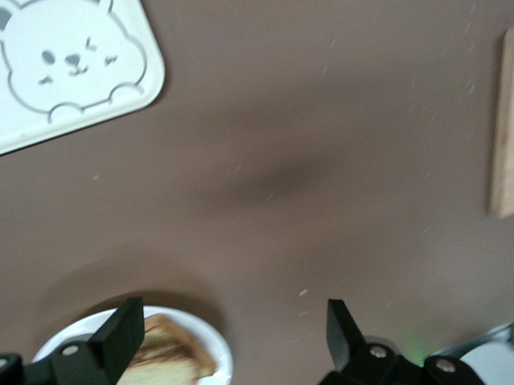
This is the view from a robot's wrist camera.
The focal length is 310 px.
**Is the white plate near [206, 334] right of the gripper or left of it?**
left

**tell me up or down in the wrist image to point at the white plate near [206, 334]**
down

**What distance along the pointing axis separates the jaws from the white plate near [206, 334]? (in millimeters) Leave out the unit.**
188

